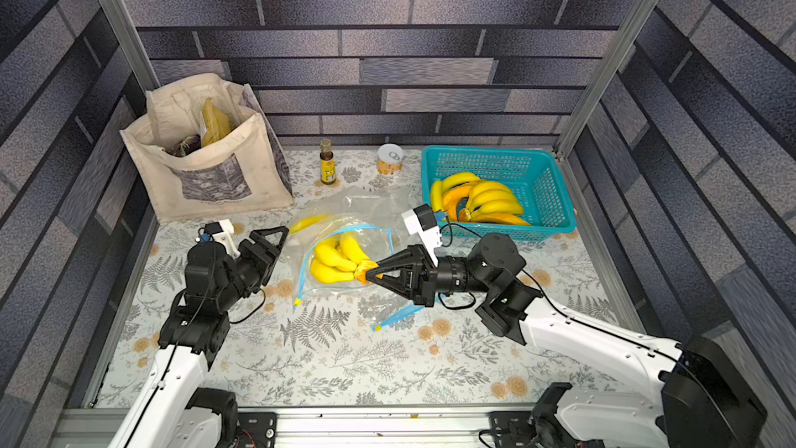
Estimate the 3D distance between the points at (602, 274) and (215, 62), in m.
1.117
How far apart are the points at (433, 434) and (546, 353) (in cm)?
29.5
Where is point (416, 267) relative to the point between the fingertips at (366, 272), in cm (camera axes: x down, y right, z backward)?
-1.3, 7.6, 2.6
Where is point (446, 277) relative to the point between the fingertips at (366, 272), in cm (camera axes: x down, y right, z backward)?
0.4, 12.4, 1.8
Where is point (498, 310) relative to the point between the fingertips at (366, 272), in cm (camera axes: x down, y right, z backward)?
4.8, 19.7, 3.9
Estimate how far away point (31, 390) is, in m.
0.697
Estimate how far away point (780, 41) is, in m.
0.625
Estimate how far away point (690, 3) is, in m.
0.802
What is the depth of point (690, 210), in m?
0.794
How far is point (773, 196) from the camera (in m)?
0.640
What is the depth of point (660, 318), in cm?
88.3
